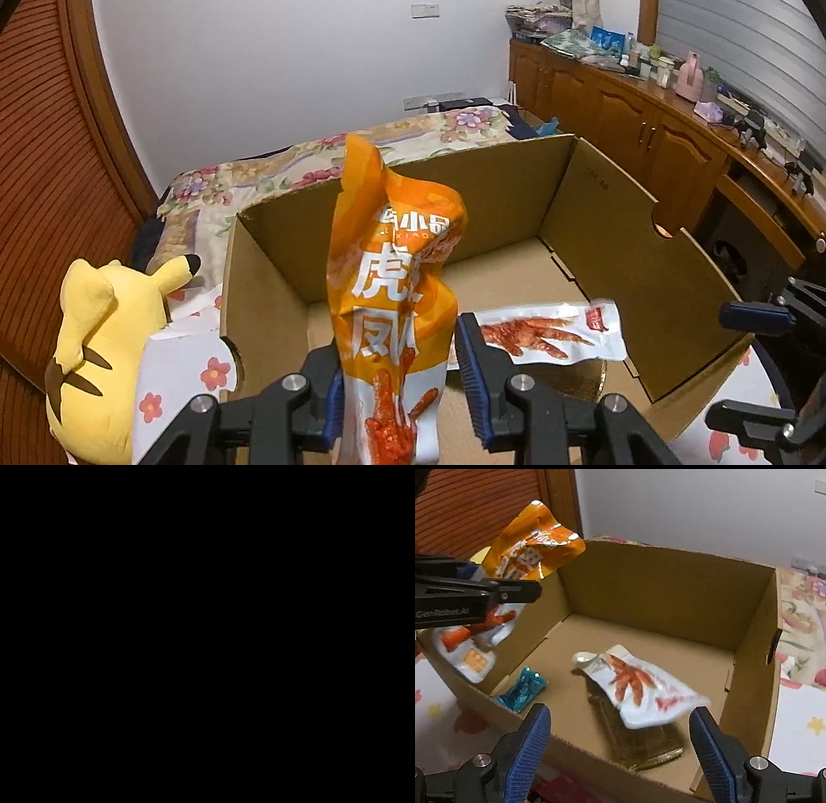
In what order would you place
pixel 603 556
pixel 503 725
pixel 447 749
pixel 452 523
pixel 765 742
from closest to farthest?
1. pixel 765 742
2. pixel 503 725
3. pixel 447 749
4. pixel 603 556
5. pixel 452 523

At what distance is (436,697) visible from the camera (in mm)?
307

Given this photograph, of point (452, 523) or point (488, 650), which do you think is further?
point (452, 523)

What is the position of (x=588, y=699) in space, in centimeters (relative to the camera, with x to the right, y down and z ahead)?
(-3.6, 7.1, 28.9)

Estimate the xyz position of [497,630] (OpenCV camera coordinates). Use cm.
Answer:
(-10.9, -0.5, 21.6)

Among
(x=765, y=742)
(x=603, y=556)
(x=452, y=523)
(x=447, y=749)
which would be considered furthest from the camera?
(x=452, y=523)

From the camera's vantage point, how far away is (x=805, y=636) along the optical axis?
73.2 cm

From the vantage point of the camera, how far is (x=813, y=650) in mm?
674

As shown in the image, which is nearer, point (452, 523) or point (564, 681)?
point (564, 681)

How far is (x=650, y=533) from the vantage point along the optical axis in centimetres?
204.9

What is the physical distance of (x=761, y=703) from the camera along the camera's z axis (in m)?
0.145

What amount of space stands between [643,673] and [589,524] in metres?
2.270

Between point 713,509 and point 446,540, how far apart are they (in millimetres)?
1687

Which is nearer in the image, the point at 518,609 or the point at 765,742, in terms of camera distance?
the point at 765,742

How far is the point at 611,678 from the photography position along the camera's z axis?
10.47 inches

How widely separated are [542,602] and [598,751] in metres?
0.221

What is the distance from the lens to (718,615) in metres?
0.302

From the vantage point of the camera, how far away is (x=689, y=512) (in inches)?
70.38

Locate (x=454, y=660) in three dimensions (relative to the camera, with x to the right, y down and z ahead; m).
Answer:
(-0.149, 0.022, 0.206)

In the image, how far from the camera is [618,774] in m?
0.117

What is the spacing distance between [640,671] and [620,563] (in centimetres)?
14.2

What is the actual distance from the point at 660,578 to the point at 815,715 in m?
0.246

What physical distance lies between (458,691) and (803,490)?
2003mm
